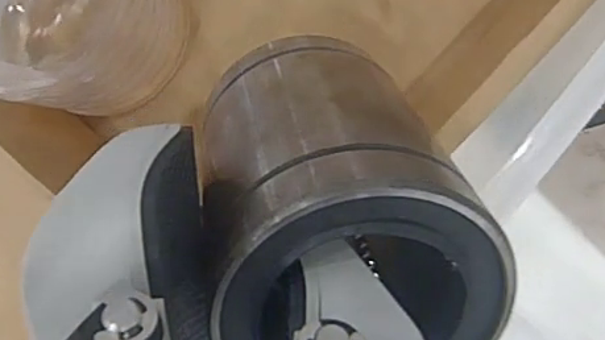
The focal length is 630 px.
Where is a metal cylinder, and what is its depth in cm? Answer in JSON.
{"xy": [320, 150], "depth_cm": 11.6}
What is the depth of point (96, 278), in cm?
10.6
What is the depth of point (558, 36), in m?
0.179
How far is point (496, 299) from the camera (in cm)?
11.7
